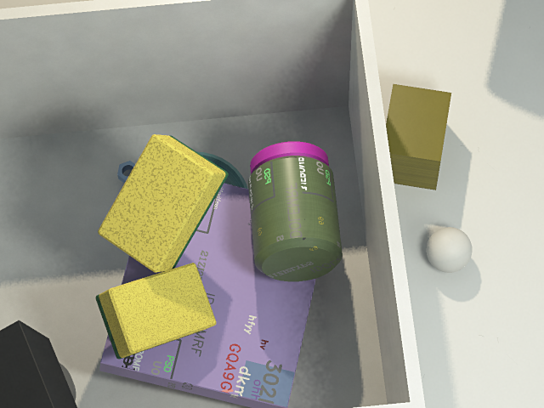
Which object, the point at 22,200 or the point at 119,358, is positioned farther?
the point at 22,200

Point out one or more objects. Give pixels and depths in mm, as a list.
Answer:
- block (416, 134): 1503 mm
- sponge (155, 310): 1383 mm

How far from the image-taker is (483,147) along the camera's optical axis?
1.566 metres

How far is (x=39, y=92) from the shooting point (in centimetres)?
150.4

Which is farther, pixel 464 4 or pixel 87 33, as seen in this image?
pixel 464 4

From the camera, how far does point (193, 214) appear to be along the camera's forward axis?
137.6 centimetres

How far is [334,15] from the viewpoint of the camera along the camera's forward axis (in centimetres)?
142.9

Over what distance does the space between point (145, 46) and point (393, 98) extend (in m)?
0.245

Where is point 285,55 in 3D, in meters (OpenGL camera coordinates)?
(0.012, 0.138, -1.485)

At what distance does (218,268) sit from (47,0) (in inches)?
14.85

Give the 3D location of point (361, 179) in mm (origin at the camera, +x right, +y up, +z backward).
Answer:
(84, 23, -1506)

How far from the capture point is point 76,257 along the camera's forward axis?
5.000 ft

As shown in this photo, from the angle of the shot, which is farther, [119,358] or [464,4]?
[464,4]

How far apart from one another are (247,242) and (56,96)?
0.232 metres

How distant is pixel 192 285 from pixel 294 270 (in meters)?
0.092

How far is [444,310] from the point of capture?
4.907ft

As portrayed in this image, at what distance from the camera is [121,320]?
1364mm

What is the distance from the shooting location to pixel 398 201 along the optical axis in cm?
154.4
